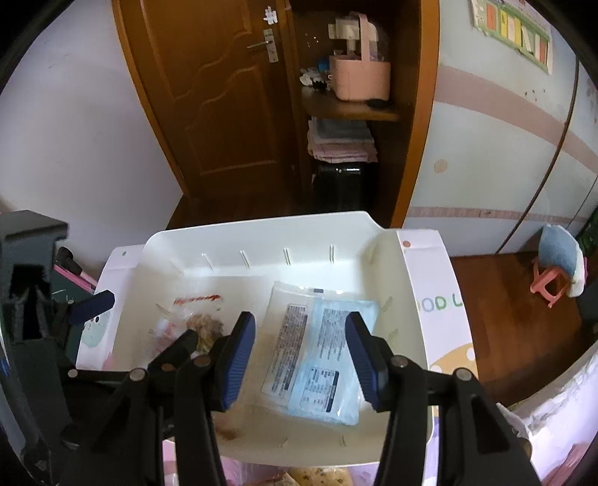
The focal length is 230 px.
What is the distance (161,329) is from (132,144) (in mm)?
1188

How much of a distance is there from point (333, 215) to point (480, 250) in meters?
1.190

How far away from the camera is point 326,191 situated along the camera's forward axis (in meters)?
1.001

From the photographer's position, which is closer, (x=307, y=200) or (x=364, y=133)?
(x=364, y=133)

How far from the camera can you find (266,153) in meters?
1.248

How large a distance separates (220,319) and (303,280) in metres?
0.119

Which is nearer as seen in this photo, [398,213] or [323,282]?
[323,282]

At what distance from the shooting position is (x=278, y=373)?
0.212 m

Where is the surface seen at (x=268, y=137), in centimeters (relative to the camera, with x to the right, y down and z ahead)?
(-17.7, -68.3, 116.2)

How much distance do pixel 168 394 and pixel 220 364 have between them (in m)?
0.025

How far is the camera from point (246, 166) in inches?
52.10

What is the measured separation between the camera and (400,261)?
210 millimetres

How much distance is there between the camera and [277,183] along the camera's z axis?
1.433 m

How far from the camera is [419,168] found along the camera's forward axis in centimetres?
62.0

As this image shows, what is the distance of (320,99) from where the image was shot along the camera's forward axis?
63.6 cm

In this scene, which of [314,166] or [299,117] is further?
[299,117]

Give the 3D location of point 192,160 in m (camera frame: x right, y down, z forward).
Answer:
(-0.688, -0.628, 1.259)

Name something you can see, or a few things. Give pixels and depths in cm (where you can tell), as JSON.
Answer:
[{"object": "pink basket", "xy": [360, 75], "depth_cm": 50.9}, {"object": "white plastic bin", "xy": [261, 232], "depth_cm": 26.7}, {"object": "pink stool", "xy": [552, 276]}, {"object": "light blue pack", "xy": [318, 354], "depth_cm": 21.7}]
